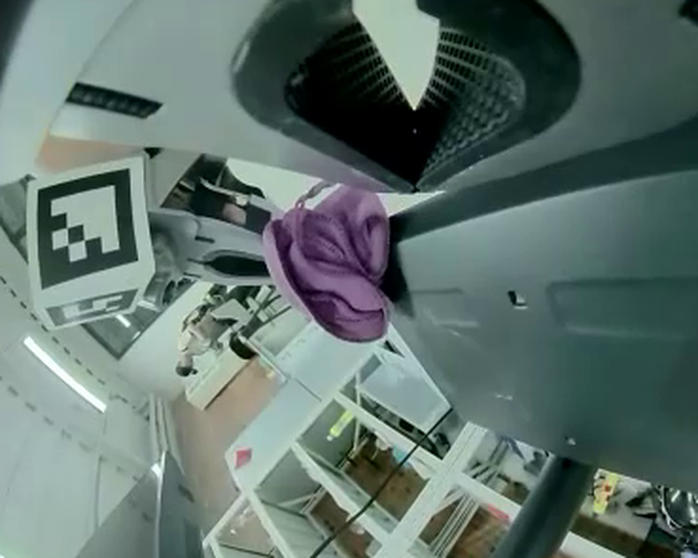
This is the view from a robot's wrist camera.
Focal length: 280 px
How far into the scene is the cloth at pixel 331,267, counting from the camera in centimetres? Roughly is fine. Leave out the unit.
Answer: 20
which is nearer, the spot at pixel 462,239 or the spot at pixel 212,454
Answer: spot at pixel 462,239
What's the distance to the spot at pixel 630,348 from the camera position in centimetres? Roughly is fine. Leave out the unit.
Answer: 9
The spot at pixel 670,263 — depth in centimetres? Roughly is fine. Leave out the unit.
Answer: 6
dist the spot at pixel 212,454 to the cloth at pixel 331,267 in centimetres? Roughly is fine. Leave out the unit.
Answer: 382
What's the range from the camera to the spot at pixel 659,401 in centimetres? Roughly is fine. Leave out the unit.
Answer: 8
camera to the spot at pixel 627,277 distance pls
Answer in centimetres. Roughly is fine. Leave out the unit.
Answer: 8
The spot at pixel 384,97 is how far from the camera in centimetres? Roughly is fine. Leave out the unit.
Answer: 10
